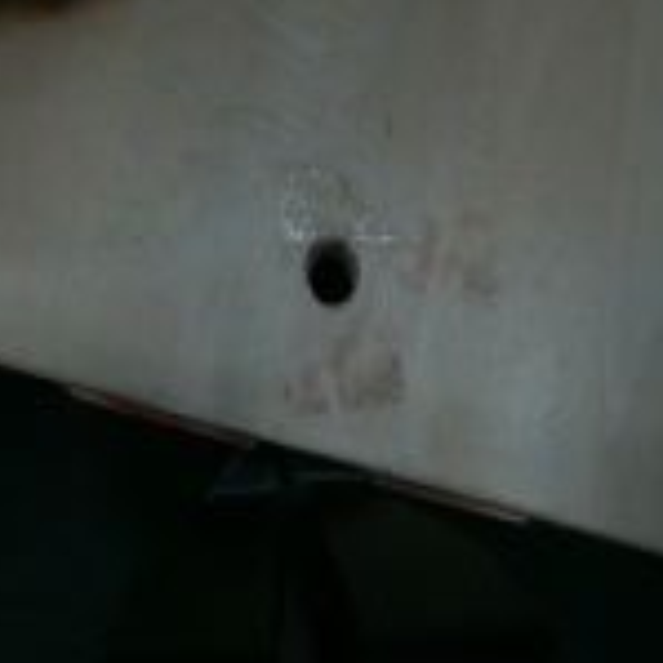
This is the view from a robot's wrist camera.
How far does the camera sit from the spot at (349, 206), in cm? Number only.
11.9
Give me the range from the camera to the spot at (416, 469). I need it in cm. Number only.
11.5
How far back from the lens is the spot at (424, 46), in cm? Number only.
12.3
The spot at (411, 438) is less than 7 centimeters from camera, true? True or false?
False
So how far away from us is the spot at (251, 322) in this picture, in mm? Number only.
116
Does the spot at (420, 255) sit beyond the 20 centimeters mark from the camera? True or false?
False
